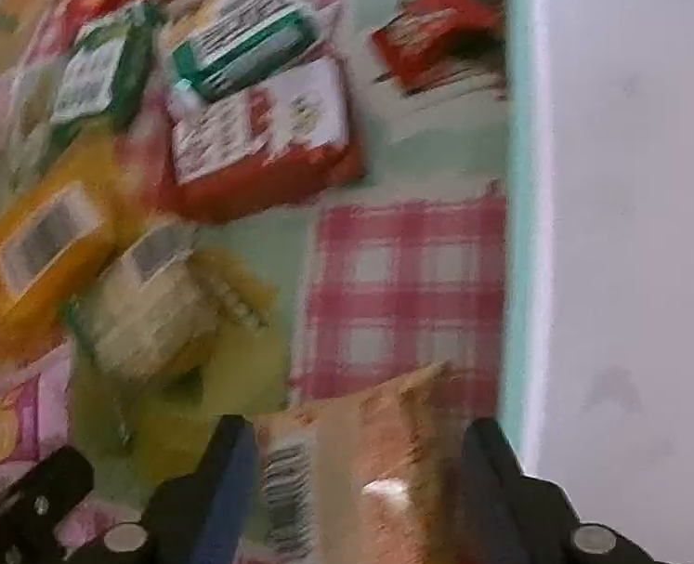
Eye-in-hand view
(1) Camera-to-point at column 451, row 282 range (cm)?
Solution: 17.2 cm.
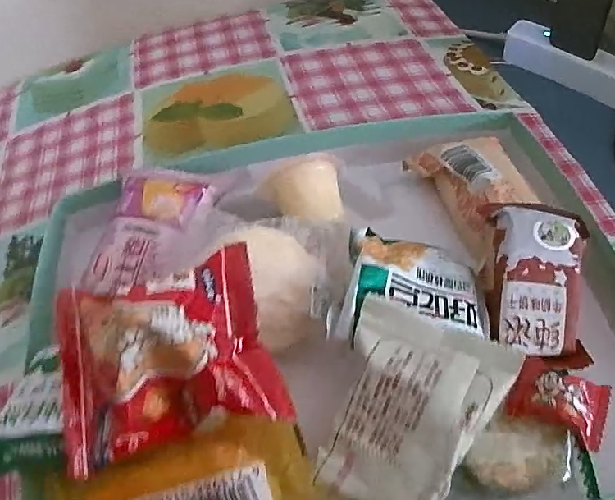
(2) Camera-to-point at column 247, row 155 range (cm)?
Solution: 29.3 cm.
